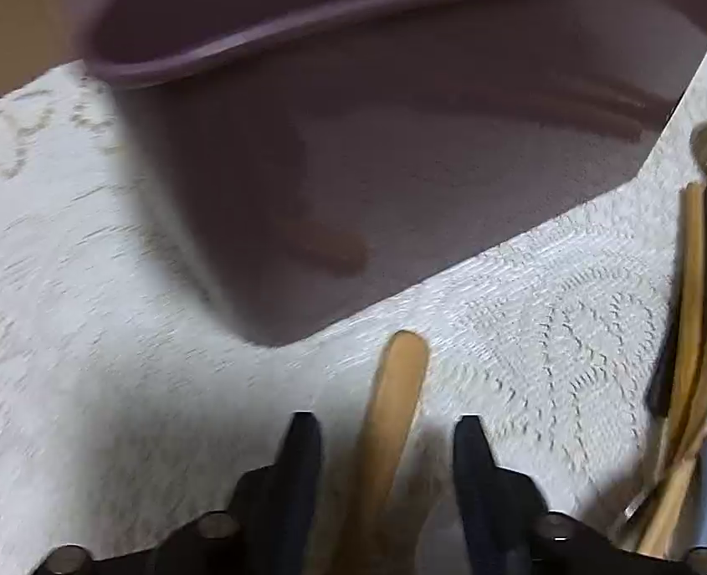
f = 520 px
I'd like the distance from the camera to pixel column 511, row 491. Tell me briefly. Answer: That's 89 mm.
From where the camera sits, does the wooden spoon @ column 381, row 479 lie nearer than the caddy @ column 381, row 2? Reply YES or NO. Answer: NO
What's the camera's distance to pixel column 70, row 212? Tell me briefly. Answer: Around 182 mm.
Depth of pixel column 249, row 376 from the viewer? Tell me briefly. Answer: 151 mm, roughly.
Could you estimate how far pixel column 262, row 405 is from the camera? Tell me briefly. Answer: I'd say 146 mm.
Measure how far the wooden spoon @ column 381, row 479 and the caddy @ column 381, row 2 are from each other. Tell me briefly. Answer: Around 113 mm, point to point.
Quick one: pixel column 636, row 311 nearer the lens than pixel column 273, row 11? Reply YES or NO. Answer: NO
